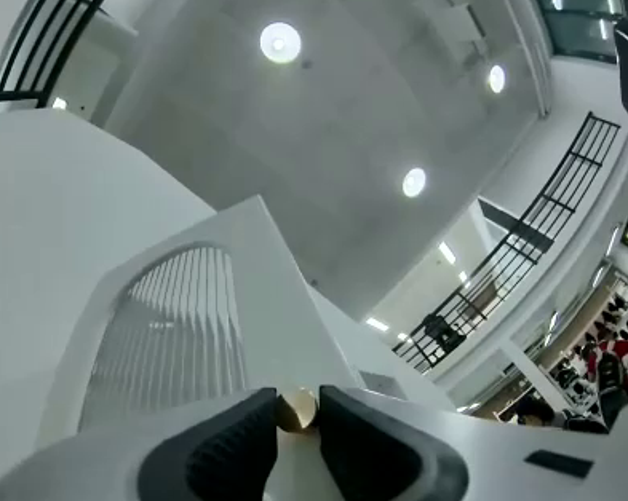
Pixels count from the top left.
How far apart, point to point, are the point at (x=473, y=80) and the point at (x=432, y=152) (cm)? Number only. 188.0
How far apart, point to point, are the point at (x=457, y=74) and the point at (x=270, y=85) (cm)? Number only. 370.6
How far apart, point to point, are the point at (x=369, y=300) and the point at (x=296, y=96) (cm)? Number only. 498.4
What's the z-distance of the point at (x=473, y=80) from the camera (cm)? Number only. 409.1
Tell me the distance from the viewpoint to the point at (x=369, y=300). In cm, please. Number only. 623.5
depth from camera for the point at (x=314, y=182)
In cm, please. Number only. 463.9
